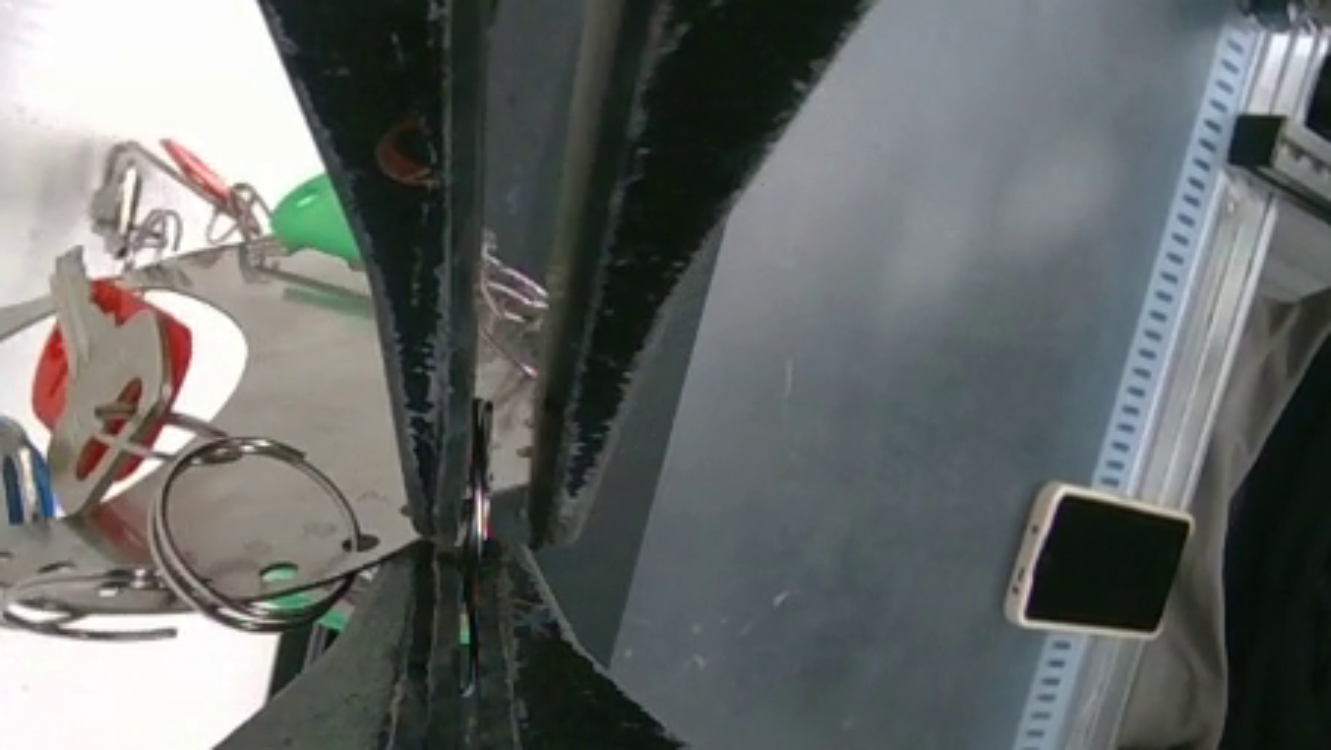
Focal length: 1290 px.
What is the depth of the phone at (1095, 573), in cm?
72.4
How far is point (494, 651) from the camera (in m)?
0.105
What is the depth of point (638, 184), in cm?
9.7
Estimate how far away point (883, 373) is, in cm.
58.9
